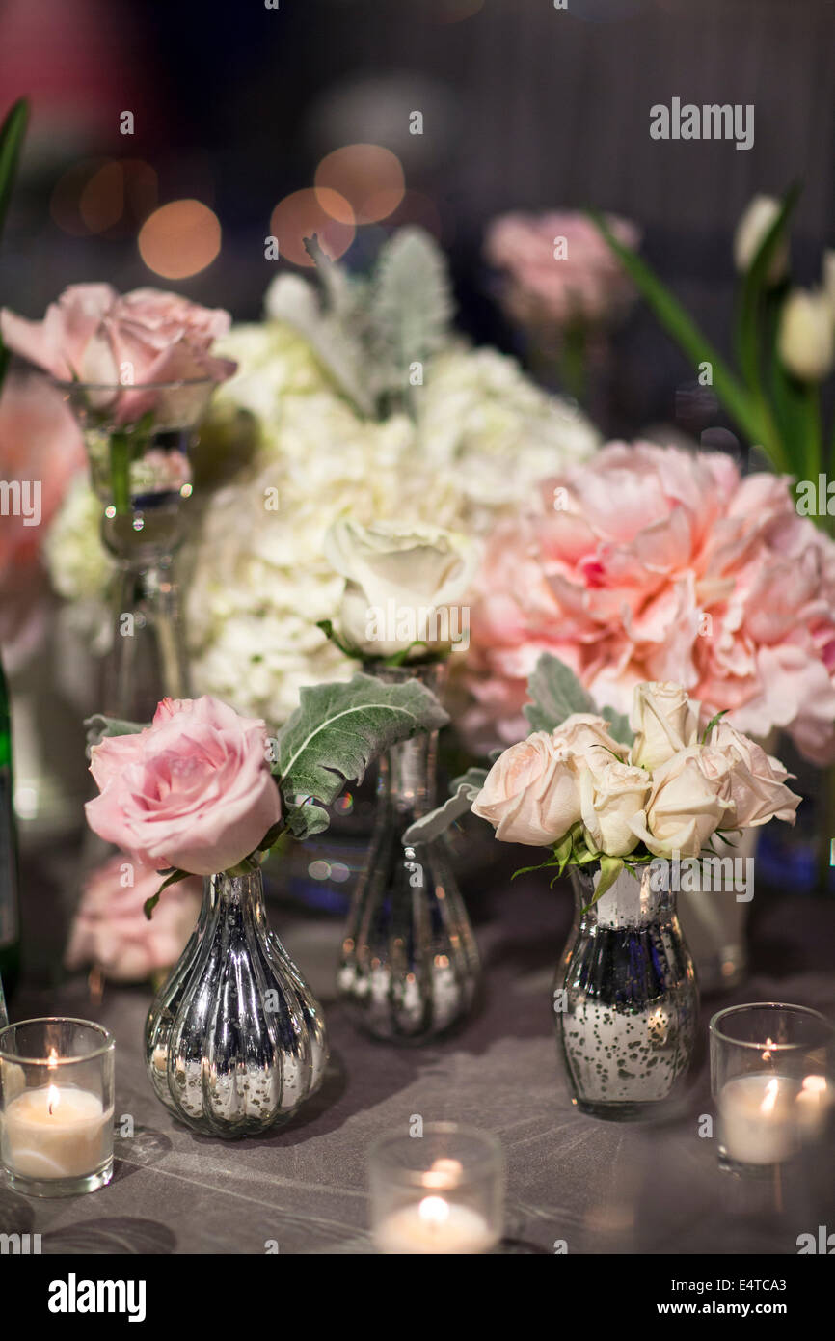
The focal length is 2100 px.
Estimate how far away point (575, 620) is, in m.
1.054
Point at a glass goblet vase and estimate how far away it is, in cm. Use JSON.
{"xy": [141, 529], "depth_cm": 108.1}
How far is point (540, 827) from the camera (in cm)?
91.9
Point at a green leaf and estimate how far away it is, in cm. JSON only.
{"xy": [691, 341], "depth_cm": 119.3}
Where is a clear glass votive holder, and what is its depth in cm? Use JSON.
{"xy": [437, 1191], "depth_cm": 84.7}
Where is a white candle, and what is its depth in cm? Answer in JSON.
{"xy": [435, 1228], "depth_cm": 85.7}
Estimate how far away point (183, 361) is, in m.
1.049
